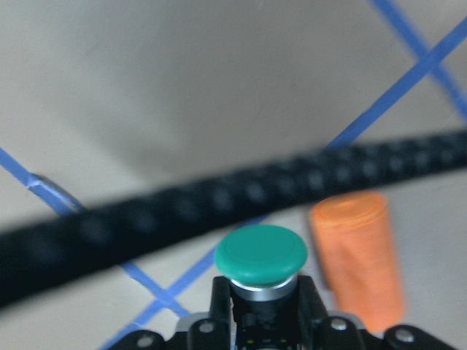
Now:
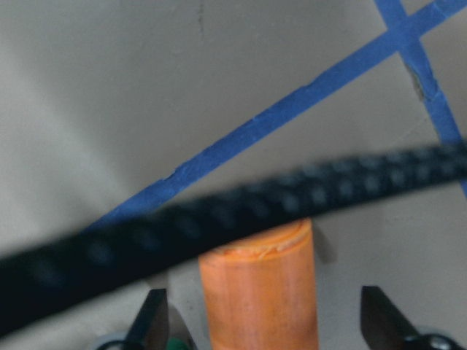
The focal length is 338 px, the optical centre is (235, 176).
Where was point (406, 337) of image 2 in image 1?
on the gripper
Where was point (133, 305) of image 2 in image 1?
hidden
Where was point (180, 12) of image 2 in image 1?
[259, 103]
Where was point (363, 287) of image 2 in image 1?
on the gripper
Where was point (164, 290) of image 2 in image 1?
on the gripper
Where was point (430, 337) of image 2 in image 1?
on the gripper
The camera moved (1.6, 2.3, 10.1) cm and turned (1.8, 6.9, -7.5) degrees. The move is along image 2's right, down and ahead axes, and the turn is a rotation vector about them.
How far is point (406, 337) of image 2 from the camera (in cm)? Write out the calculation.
Match in image 1: it moves with the camera, so can't triangulate
Estimated depth: about 11.0 cm
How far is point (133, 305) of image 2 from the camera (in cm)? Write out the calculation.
Match in image 1: hidden, so can't triangulate
Estimated depth: about 16.1 cm
